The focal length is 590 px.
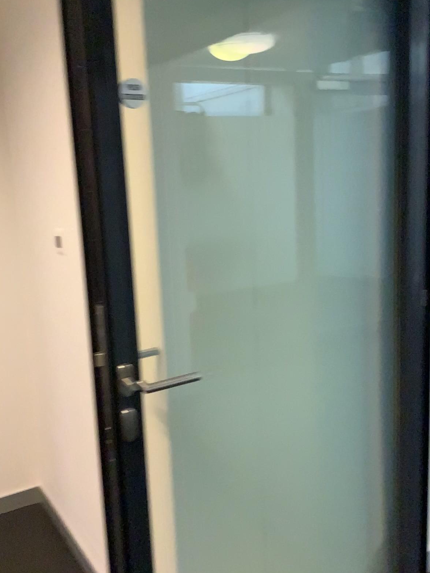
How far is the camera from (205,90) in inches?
54.9

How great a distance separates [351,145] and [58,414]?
142 cm

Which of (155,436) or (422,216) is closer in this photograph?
(155,436)

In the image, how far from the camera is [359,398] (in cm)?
184

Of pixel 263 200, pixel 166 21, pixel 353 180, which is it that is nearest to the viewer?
pixel 166 21

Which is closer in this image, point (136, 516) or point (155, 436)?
point (136, 516)

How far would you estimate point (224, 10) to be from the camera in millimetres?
1392

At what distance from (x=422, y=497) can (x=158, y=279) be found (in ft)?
4.31

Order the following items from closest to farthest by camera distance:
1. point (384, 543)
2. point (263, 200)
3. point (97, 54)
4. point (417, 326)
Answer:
1. point (97, 54)
2. point (263, 200)
3. point (417, 326)
4. point (384, 543)

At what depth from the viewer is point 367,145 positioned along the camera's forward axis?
5.62 ft

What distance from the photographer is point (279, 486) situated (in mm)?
1718

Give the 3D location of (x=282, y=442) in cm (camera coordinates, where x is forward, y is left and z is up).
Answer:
(170, -19, -45)

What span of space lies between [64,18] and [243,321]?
2.78 feet

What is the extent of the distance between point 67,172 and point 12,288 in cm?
152

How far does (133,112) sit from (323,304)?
30.4 inches

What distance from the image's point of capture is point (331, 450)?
182 cm

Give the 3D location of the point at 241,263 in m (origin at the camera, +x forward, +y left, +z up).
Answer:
(1.53, -0.07, 0.06)

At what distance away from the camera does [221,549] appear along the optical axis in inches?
64.4

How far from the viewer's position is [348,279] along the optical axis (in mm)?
1748

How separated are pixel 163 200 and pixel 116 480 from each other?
0.64 meters

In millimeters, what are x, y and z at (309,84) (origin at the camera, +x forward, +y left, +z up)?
(1564, -255, 545)

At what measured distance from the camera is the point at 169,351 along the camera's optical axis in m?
1.45

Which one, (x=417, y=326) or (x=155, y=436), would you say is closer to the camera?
(x=155, y=436)
